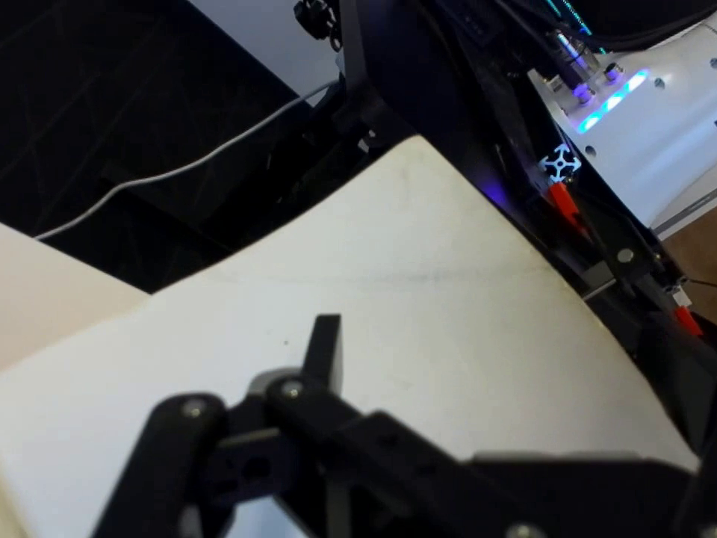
estimated 3D distance, the spot at (311, 403) to the spot at (583, 275): 293 millimetres
depth at the spot at (389, 471): 83 millimetres
the spot at (666, 376) distance from the spot at (621, 495): 67 millimetres
the spot at (311, 403) depth from viewpoint: 109 millimetres
the spot at (583, 275) camera range: 356 millimetres
camera range to the spot at (278, 34): 2128 millimetres
